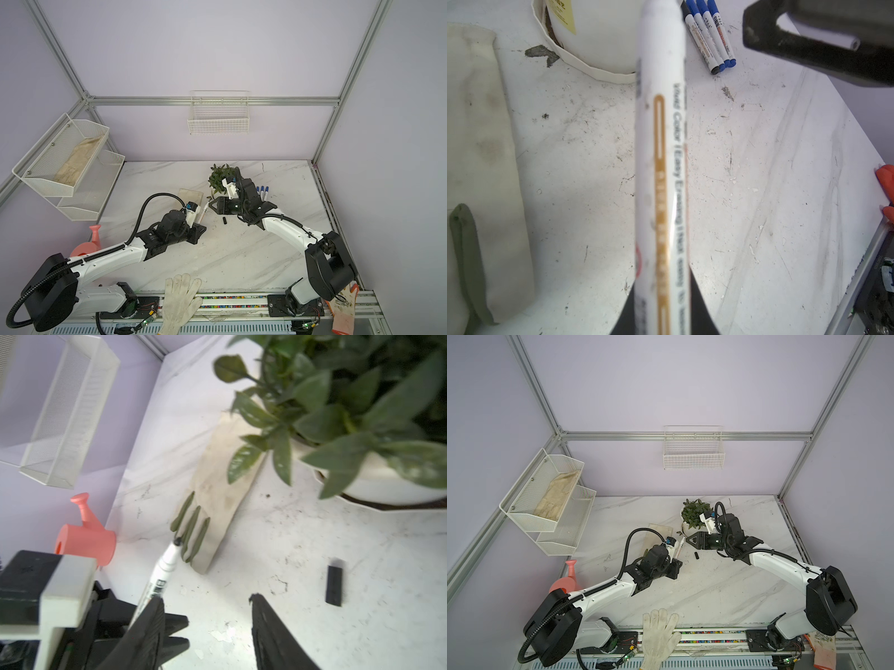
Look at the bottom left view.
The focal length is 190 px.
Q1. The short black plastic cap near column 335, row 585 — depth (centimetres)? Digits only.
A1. 19.9

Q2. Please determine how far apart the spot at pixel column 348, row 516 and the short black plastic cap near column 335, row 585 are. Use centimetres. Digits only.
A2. 6.9

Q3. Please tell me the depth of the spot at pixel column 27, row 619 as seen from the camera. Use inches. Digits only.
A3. 3.7

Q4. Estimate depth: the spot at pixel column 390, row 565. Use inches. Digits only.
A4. 7.5

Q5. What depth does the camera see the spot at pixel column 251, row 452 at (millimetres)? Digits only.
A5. 94

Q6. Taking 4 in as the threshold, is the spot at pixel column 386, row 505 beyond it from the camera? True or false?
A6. true

